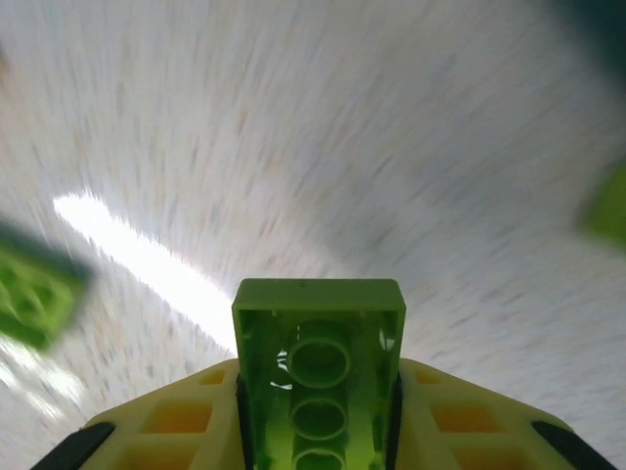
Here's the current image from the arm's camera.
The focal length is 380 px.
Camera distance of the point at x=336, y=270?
I'd say 159 mm.

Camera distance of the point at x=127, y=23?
I'd say 139 mm.

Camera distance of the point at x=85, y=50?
I'd say 141 mm.

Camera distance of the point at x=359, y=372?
I'd say 80 mm.

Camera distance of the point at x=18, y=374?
I'd say 171 mm.

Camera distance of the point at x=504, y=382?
I'd say 170 mm.

